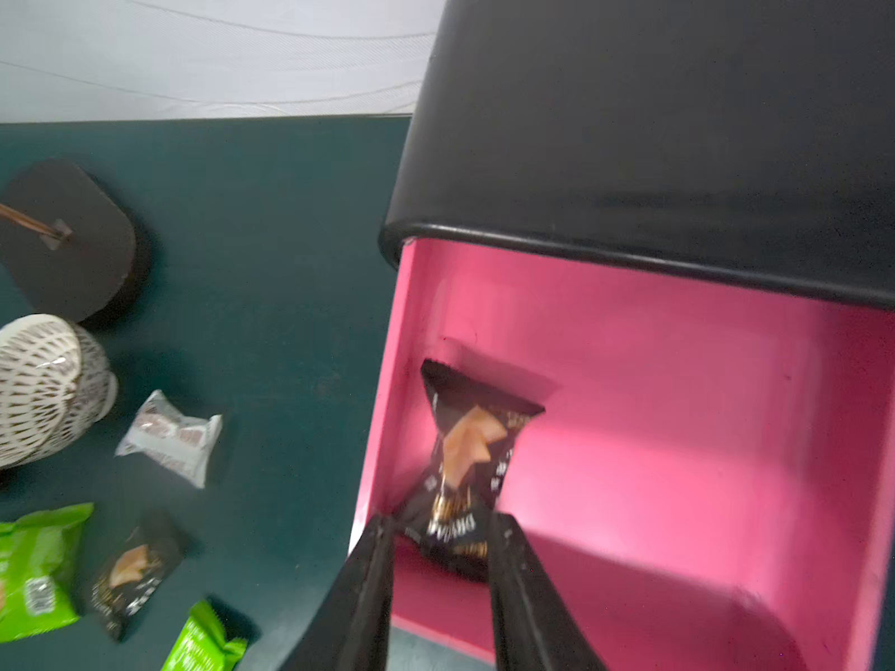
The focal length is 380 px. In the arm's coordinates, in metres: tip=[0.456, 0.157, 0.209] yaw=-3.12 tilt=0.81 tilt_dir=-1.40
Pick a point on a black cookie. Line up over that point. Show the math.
Black cookie: pixel (471, 459)
Going straight down, the gripper lands at: (454, 513)
Offset right in the picture ≈ 0.007 m
Offset up in the picture ≈ 0.021 m
Picture right, in the arm's axes = (cos(yaw), sin(yaw)) = (cos(-3.12), sin(-3.12)) = (-1.000, -0.022)
Picture up, in the arm's axes = (-sin(yaw), cos(yaw)) = (0.022, -1.000)
Move = offset right × picture right + offset up × picture up = 0.007 × (-1.000, -0.022) + 0.021 × (0.022, -1.000) = (-0.007, -0.021) m
Goal = tip + move = (0.456, 0.157) + (-0.007, -0.021) = (0.449, 0.136) m
Distance to move = √((-0.007)² + (-0.021)²) = 0.022 m
Lined up already (within 0.02 m)? 0.022 ≥ 0.02, so no
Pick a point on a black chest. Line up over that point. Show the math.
Black chest: pixel (667, 117)
Going straight down, the gripper lands at: (454, 513)
Offset right in the picture ≈ 0.087 m
Offset up in the picture ≈ 0.134 m
Picture right, in the arm's axes = (cos(yaw), sin(yaw)) = (cos(-3.12), sin(-3.12)) = (-1.000, -0.022)
Picture up, in the arm's axes = (-sin(yaw), cos(yaw)) = (0.022, -1.000)
Move = offset right × picture right + offset up × picture up = 0.087 × (-1.000, -0.022) + 0.134 × (0.022, -1.000) = (-0.084, -0.136) m
Goal = tip + move = (0.456, 0.157) + (-0.084, -0.136) = (0.372, 0.021) m
Distance to move = √((-0.084)² + (-0.136)²) = 0.160 m
Lined up already (within 0.02 m)? 0.160 ≥ 0.02, so no
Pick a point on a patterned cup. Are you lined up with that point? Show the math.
Patterned cup: pixel (29, 389)
Going straight down, the gripper lands at: (454, 513)
Offset right in the picture ≈ -0.368 m
Offset up in the picture ≈ 0.073 m
Picture right, in the arm's axes = (cos(yaw), sin(yaw)) = (cos(-3.12), sin(-3.12)) = (-1.000, -0.022)
Picture up, in the arm's axes = (-sin(yaw), cos(yaw)) = (0.022, -1.000)
Move = offset right × picture right + offset up × picture up = -0.368 × (-1.000, -0.022) + 0.073 × (0.022, -1.000) = (0.370, -0.065) m
Goal = tip + move = (0.456, 0.157) + (0.370, -0.065) = (0.826, 0.092) m
Distance to move = √(0.370² + (-0.065)²) = 0.376 m
Lined up (within 0.02 m)? 0.376 ≥ 0.02, so no
